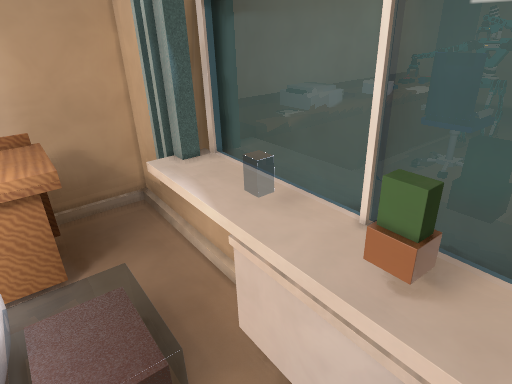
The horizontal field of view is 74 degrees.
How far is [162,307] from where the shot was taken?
6.420ft

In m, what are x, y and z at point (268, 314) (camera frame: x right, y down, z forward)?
(0.050, 0.486, 1.353)

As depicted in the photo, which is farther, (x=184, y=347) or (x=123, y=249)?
(x=123, y=249)

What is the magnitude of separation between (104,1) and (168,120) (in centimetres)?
160.5

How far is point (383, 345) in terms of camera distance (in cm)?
71.5

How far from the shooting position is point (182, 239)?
2.600 m

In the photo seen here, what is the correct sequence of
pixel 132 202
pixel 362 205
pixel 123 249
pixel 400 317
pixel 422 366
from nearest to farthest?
pixel 422 366
pixel 400 317
pixel 362 205
pixel 123 249
pixel 132 202

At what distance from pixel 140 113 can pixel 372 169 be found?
7.641 ft

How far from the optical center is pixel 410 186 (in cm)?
67.2

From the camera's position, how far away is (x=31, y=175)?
1.791 meters

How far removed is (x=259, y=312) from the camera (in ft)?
4.634

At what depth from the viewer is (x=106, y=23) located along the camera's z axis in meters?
2.657

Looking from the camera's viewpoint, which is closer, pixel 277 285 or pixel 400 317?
pixel 400 317

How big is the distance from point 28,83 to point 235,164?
1906 millimetres

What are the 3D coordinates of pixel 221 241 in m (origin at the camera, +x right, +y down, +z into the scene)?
(-0.227, 0.326, 2.248)

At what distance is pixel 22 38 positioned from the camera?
2.381 metres

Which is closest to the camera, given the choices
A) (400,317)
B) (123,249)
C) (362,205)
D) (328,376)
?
(400,317)

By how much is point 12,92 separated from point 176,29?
1.708m

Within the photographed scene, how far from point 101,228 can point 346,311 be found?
249.3cm

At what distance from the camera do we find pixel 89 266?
233.2 cm

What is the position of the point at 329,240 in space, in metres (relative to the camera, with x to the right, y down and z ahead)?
(0.216, 0.143, 1.002)

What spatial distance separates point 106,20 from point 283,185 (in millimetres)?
2228

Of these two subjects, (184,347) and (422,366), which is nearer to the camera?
(422,366)
